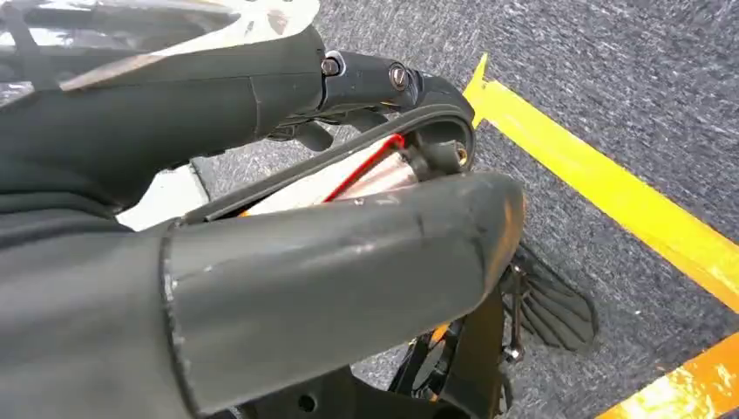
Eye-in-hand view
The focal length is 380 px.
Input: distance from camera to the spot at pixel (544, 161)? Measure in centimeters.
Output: Around 63.8 cm.
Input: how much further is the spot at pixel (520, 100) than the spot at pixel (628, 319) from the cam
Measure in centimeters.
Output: Around 10.9 cm.
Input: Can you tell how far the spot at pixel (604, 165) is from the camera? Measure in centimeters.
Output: Around 58.2 cm.
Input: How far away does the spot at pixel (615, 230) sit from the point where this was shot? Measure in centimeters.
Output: Around 57.1 cm.
